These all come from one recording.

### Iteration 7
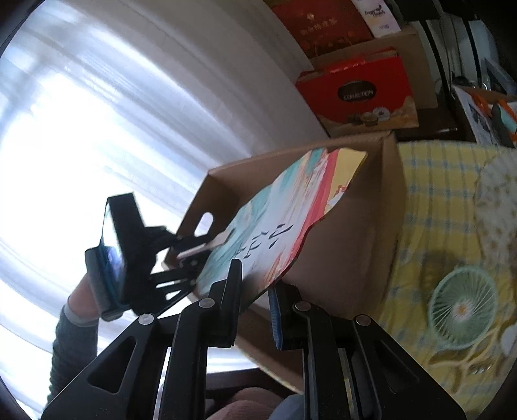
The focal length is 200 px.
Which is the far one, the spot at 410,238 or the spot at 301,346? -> spot at 410,238
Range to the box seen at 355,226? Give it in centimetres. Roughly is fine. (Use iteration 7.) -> 24
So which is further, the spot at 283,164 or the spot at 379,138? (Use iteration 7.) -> spot at 283,164

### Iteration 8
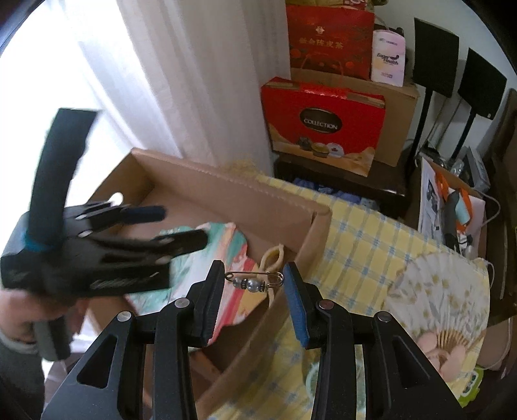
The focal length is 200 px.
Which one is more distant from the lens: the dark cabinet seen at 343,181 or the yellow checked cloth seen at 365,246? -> dark cabinet
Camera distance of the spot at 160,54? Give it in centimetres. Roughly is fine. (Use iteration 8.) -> 18
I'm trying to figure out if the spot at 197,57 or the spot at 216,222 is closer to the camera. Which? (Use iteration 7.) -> spot at 197,57
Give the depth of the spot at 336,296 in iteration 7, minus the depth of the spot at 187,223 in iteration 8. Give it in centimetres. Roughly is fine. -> -11
